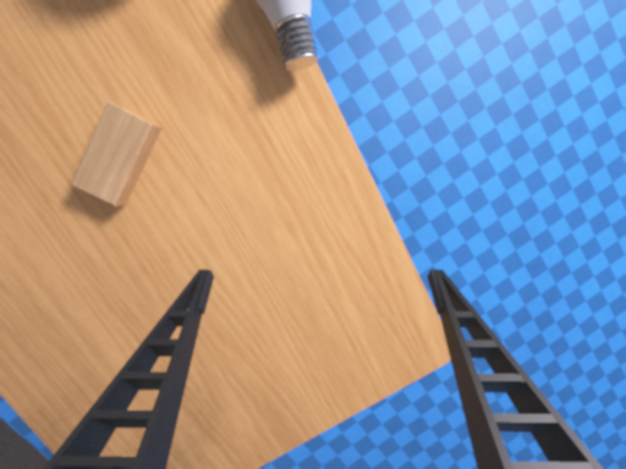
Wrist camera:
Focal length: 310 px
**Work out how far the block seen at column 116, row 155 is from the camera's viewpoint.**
Approximately 21.6cm.

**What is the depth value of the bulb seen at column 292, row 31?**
20.3cm, roughly.

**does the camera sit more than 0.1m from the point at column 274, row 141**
Yes

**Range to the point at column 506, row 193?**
It's roughly 27.3cm from the lens.

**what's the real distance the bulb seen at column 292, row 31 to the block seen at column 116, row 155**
It's about 14.9cm.

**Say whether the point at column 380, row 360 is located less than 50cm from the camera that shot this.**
Yes

